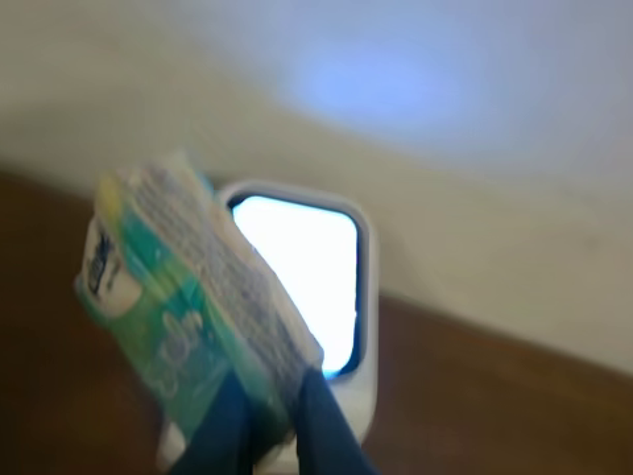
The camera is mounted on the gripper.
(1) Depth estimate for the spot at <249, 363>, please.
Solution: ~8.7 cm
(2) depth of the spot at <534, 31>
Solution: ~19.1 cm
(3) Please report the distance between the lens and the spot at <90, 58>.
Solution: ~22.3 cm
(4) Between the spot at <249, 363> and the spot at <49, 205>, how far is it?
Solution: ~25.5 cm
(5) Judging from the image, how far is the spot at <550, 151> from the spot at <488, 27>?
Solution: ~7.6 cm
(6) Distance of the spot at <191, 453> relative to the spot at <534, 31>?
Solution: ~20.9 cm
